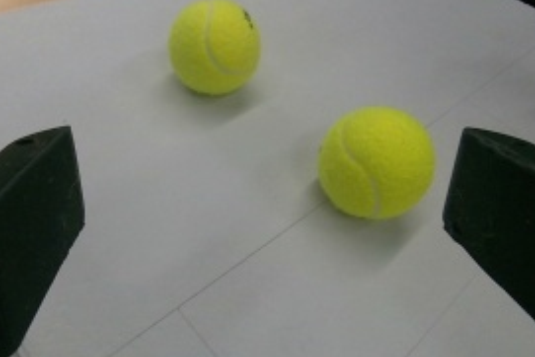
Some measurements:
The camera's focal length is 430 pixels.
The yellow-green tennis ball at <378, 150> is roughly 2.4 inches across.
